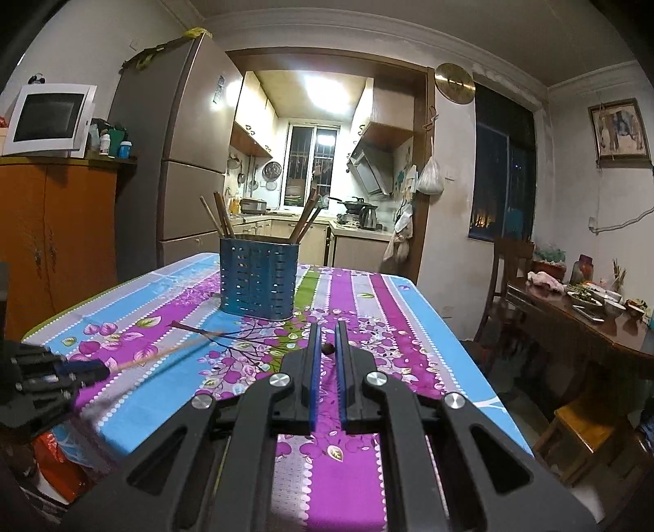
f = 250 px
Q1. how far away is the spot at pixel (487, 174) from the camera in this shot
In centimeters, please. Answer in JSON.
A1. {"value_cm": 156.0}

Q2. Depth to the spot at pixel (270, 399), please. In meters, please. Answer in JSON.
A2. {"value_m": 0.069}

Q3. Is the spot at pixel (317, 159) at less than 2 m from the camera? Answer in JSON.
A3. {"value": false}

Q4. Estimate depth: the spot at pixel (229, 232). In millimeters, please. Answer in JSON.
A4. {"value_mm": 412}

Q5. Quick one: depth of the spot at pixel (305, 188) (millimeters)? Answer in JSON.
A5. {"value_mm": 3693}

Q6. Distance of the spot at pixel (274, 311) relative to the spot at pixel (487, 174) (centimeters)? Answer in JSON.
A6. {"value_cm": 192.8}

